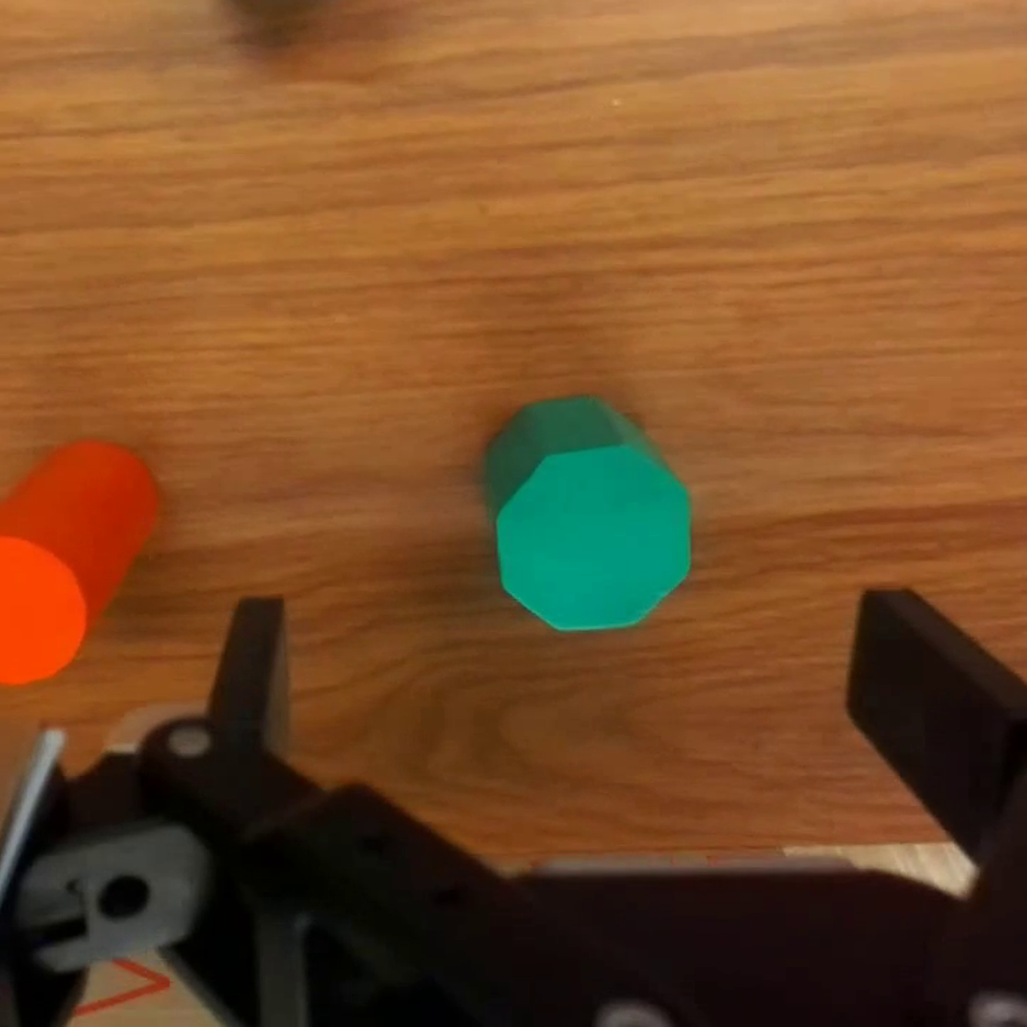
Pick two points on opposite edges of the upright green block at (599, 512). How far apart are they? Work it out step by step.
Real size ≈ 3.9 cm
Endpoints: (493, 522), (689, 504)
Apparent size = √((689 - 493)² + (522 - 504)²) = 197 px
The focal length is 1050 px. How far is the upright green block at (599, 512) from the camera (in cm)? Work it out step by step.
Depth = focal length × real size / apparent size = 1050 × 3.9 / 197 = 20.8 cm
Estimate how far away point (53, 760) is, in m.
0.110
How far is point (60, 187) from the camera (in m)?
0.234
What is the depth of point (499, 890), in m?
0.084
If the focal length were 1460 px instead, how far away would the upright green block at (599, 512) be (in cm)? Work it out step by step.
Depth = focal length × real size / apparent size = 1460 × 3.9 / 197 = 28.9 cm
